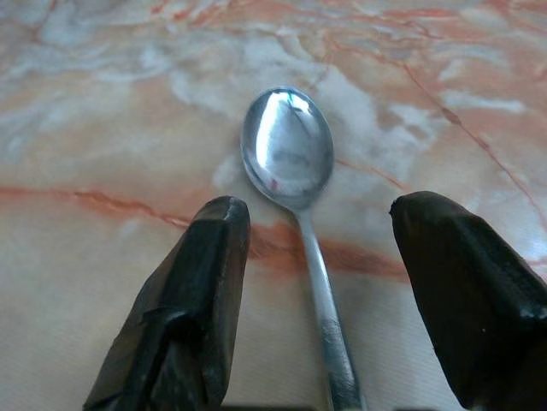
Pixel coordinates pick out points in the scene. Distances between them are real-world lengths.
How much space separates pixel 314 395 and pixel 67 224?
4.82 inches

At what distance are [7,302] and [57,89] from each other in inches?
5.33

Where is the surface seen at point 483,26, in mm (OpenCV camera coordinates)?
(125, -107, 208)

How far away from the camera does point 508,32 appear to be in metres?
0.203

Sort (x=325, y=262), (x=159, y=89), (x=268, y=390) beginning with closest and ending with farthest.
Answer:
(x=268, y=390), (x=325, y=262), (x=159, y=89)

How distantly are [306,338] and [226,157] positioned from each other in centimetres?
9.0

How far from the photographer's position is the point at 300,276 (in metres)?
0.126

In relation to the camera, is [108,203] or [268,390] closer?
[268,390]

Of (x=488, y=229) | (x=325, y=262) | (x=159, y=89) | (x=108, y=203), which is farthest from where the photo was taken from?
(x=159, y=89)

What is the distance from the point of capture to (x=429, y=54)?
198 millimetres

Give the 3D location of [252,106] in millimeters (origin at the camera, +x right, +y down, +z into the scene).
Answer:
(-10, -43, 153)

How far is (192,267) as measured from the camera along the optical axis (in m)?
0.063

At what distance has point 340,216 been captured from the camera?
14.0cm

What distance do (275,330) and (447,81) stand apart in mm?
157

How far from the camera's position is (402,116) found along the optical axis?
172 millimetres

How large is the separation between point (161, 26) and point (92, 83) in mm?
66

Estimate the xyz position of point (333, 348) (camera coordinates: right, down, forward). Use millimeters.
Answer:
(18, 45, 107)

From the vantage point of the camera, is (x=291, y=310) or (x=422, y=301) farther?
(x=291, y=310)

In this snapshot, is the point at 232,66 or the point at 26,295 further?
the point at 232,66

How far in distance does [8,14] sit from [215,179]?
0.248 metres

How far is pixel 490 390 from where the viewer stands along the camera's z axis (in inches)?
2.50

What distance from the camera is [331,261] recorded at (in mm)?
128

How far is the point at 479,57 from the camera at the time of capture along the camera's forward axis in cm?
19.2
